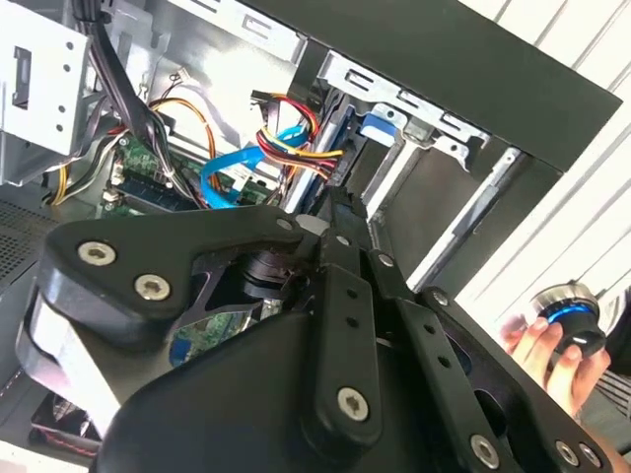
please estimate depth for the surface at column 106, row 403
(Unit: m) about 0.061m
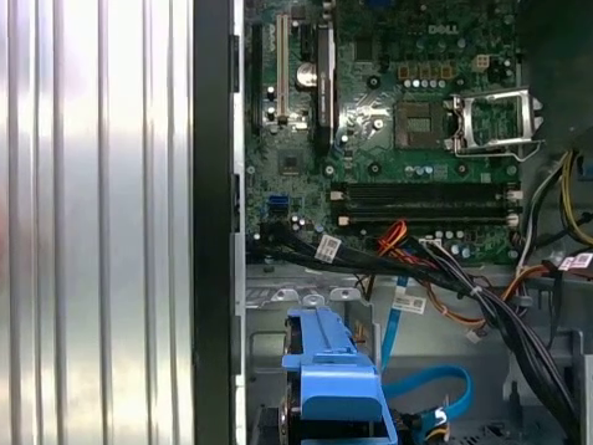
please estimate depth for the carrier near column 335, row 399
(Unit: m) about 0.110m
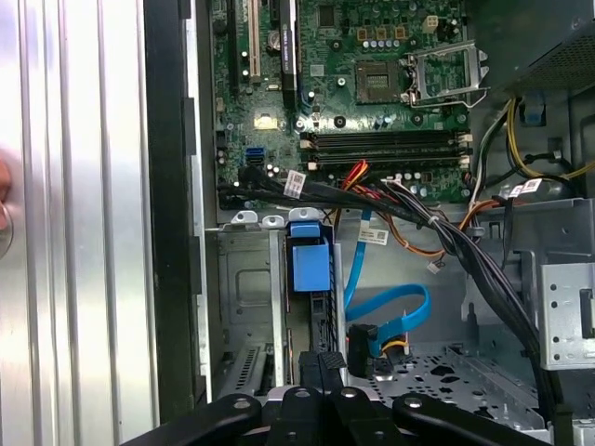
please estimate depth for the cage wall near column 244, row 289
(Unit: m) about 0.367m
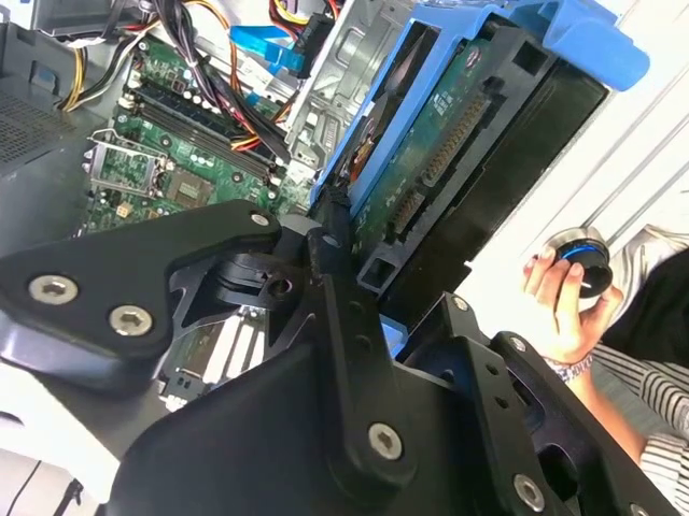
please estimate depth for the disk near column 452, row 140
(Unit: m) about 0.109m
